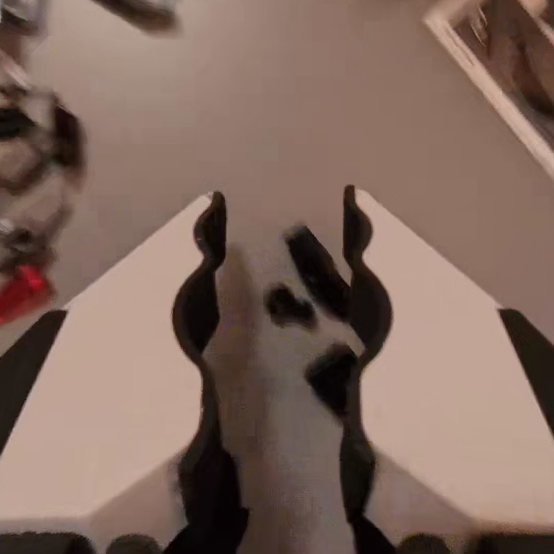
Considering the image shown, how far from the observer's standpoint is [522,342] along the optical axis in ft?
0.286

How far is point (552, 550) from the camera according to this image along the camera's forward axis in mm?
61

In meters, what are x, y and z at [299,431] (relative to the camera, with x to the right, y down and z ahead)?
(0.008, 0.048, 0.178)

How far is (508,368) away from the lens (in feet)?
0.270

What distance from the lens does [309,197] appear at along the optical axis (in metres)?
0.175

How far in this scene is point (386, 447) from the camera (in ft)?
0.235

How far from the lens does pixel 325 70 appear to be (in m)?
0.174

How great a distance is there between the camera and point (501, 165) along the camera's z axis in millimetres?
180

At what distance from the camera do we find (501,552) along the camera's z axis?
0.061m

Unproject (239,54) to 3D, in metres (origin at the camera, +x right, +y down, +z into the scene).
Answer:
(-0.011, -0.070, 0.171)

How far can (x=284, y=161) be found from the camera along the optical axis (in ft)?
0.572
